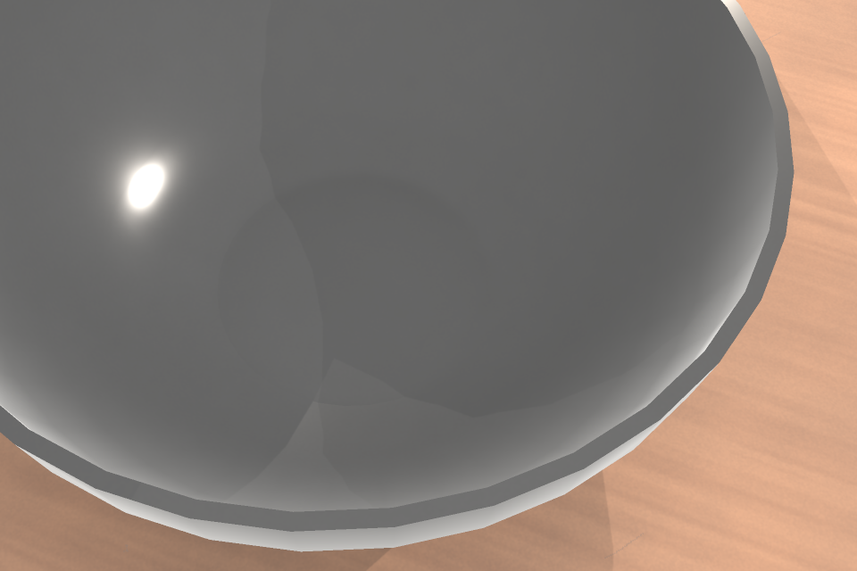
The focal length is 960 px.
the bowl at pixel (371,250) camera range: 9.9 in.
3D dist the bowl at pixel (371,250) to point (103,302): 2.7 in.
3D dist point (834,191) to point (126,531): 8.2 in.
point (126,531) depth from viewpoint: 8.5 in.
